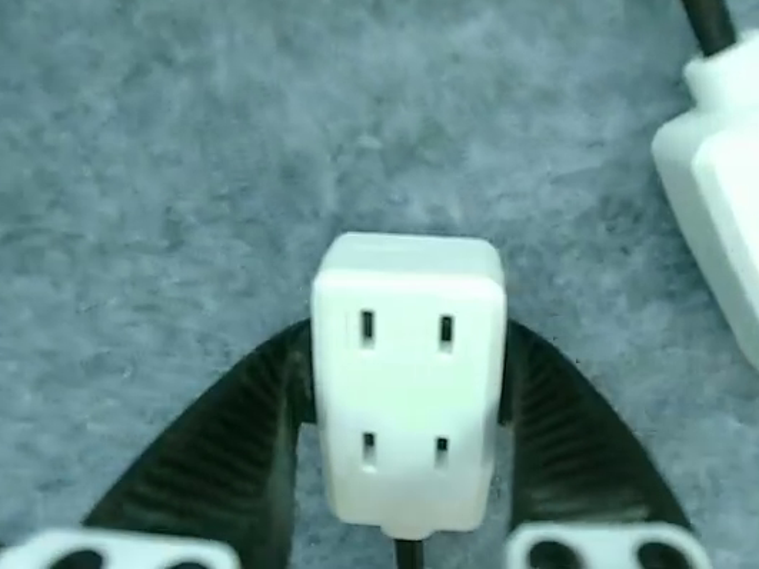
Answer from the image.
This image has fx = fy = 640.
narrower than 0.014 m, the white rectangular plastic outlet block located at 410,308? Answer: No.
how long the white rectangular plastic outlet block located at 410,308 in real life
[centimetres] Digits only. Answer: 5.4
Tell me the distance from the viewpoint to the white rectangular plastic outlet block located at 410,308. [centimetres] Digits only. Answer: 10.4
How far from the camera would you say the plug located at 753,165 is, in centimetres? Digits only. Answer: 9.1
